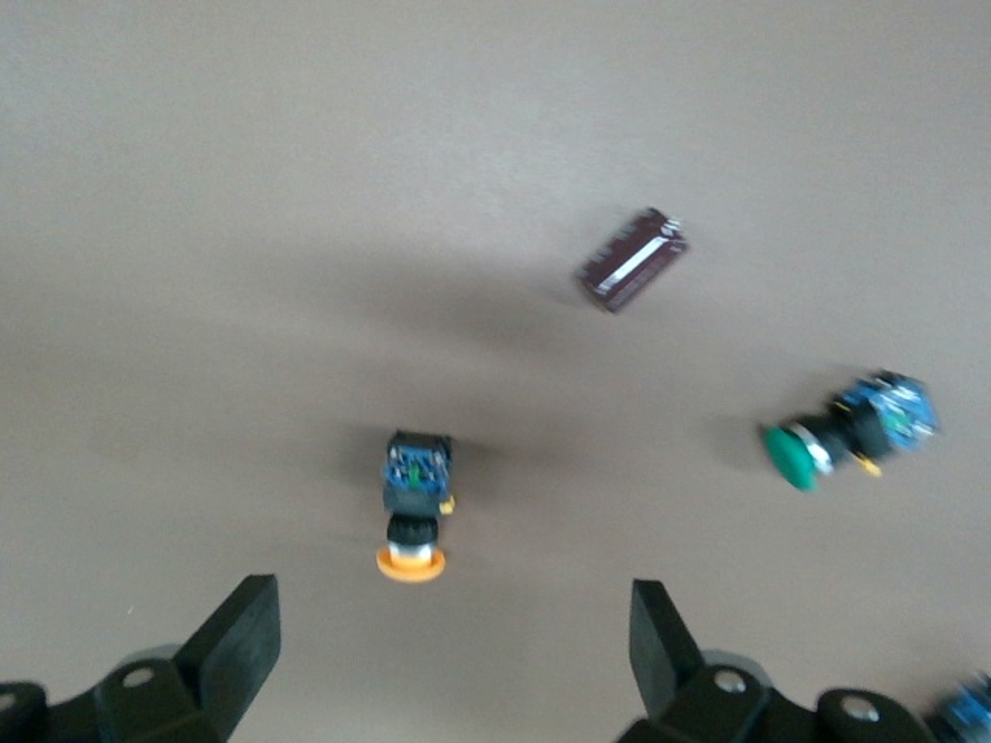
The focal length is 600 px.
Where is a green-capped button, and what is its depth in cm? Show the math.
Pixel: (844, 429)
Opposite edges: (833, 395), (871, 475)
Size in the image = √((871 − 833)² + (475 − 395)²) = 89 px
Real size ≈ 4.7 cm
Distance = focal length × real size / size in the image = 600 × 4.7 / 89 = 31.7 cm
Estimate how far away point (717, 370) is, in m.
0.336
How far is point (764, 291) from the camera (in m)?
0.325
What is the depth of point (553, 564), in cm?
36.8
